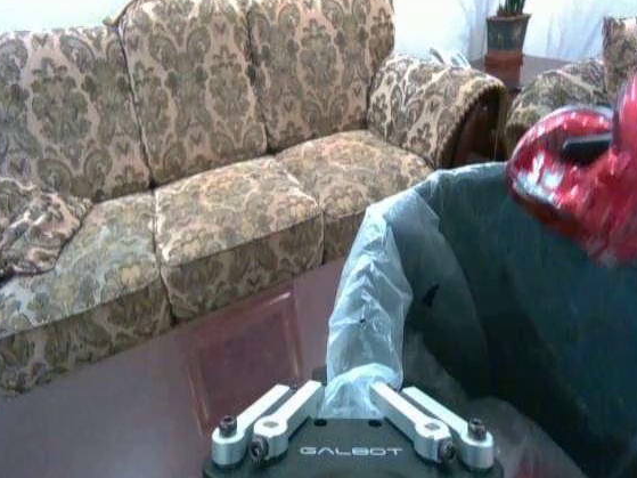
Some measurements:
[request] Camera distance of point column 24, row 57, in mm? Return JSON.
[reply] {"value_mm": 1409}
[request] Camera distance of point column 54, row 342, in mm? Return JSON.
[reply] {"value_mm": 1092}
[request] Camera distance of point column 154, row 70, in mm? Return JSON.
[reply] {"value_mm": 1582}
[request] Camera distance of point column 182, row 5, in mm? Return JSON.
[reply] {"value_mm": 1606}
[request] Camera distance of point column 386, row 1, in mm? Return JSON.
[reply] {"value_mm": 1892}
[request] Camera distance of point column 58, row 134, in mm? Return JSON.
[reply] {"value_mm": 1471}
